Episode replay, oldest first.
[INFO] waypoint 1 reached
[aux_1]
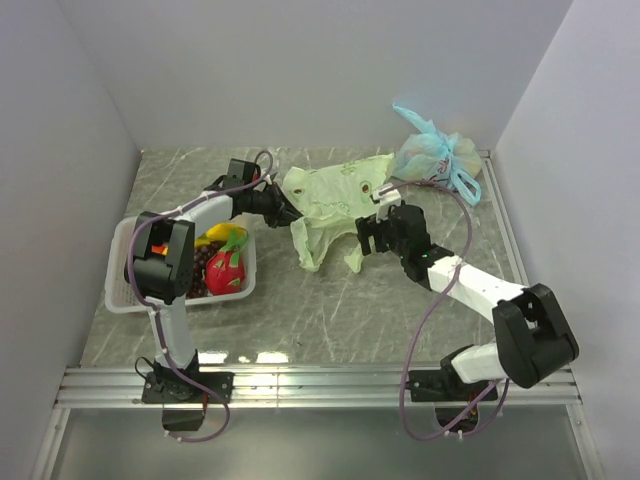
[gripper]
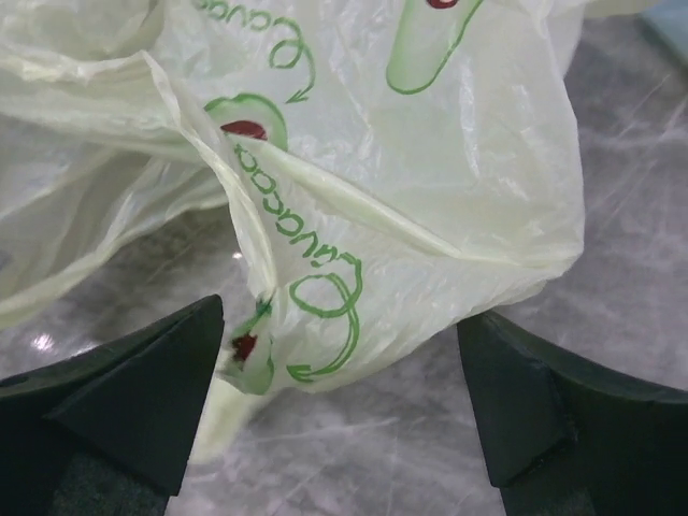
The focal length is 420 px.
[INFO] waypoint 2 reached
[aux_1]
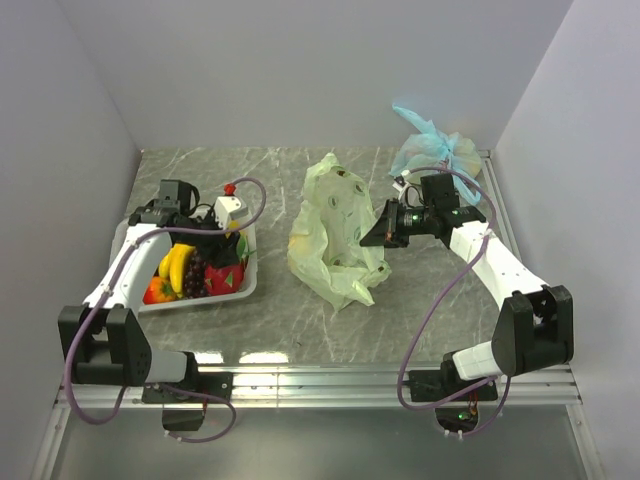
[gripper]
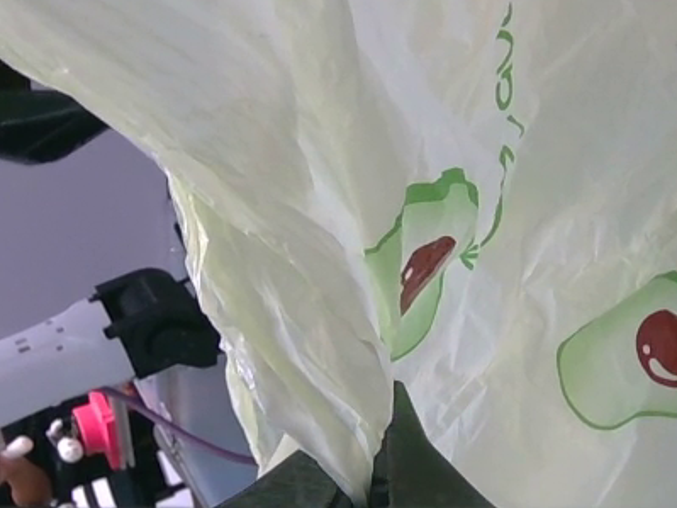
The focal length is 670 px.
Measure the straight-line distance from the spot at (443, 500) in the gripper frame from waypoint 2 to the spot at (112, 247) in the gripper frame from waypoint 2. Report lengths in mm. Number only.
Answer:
850
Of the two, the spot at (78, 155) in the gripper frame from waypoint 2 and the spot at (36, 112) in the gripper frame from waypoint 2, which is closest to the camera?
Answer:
spot at (36, 112) in the gripper frame from waypoint 2
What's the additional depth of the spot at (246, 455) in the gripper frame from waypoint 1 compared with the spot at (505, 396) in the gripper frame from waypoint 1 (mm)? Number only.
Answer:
134
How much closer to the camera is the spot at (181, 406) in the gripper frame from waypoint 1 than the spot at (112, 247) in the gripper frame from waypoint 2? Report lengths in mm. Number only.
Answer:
760
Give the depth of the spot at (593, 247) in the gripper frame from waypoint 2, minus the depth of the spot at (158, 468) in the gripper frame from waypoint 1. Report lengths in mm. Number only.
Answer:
132
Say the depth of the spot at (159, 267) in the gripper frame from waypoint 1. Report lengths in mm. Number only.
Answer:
255
